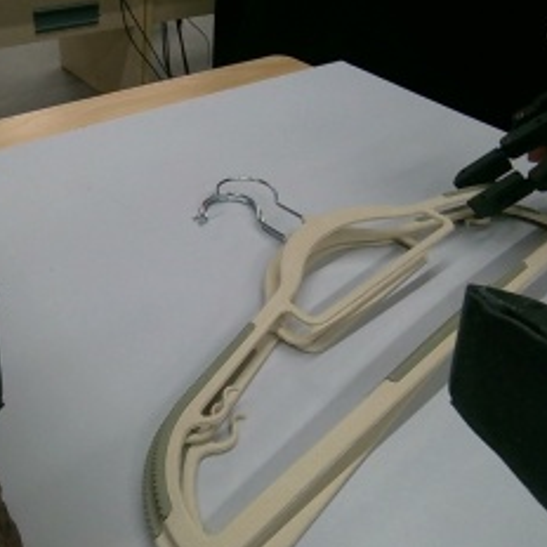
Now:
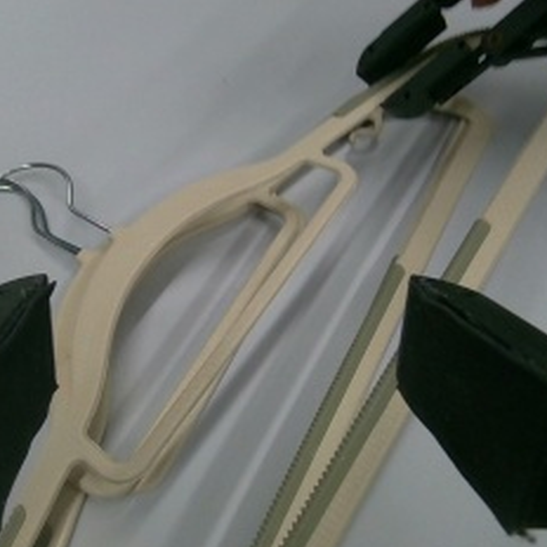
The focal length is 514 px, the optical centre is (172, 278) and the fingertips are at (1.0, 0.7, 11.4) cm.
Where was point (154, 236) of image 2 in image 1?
[335, 228]
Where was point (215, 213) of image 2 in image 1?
[372, 232]
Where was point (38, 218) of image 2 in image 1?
[257, 213]
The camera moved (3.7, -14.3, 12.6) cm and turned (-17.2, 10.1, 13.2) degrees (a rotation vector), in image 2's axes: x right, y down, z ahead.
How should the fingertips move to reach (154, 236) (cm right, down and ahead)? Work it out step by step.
Match in image 1: (335, 228)
Lens distortion: small
With the camera's turn undone = (335, 228) rotated by (17.2, -10.1, -13.2) degrees = (215, 40)
Shift in y = 40 - 236 = -196 px
Pixels from centre = 40 - 278 = -238 px
Depth = (focal length · move down - pixels from centre · move ahead) / shift = (514 · (-14.3) - (-238) · 12.6) / (-196) = (-7350.2 - (-2998.8)) / (-196) = -4351.4 / (-196) = 22.2 cm
Right of the camera = (x - centre x) · depth / focal length = (154 - 172) · 22.2 / 514 = -0.8 cm
Down from the camera = (y - centre y) · depth / focal length = (236 - 278) · 22.2 / 514 = -1.8 cm
Offset = (right, down, depth) - fingertips = (-0.8, -1.8, 22.2) - (1.0, 0.7, 11.4) = (-1.8, -2.5, 10.8) cm
Would closing now pinch that exact spot? no
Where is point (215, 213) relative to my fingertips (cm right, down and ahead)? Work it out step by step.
Match in image 1: (372, 232)
Lens distortion: small
With the camera's turn undone = (372, 232) rotated by (17.2, -10.1, -13.2) degrees = (252, 37)
Shift in y = 37 - 213 = -176 px
Pixels from centre = 37 - 278 = -241 px
Depth = (focal length · move down - pixels from centre · move ahead) / shift = (514 · (-14.3) - (-241) · 12.6) / (-176) = (-7350.2 - (-3036.6)) / (-176) = -4313.6 / (-176) = 24.5 cm
Right of the camera = (x - centre x) · depth / focal length = (215 - 172) · 24.5 / 514 = 2.0 cm
Down from the camera = (y - centre y) · depth / focal length = (213 - 278) · 24.5 / 514 = -3.1 cm
Offset = (right, down, depth) - fingertips = (2.0, -3.1, 24.5) - (1.0, 0.7, 11.4) = (1.0, -3.8, 13.1) cm
Would closing now pinch that exact spot? no
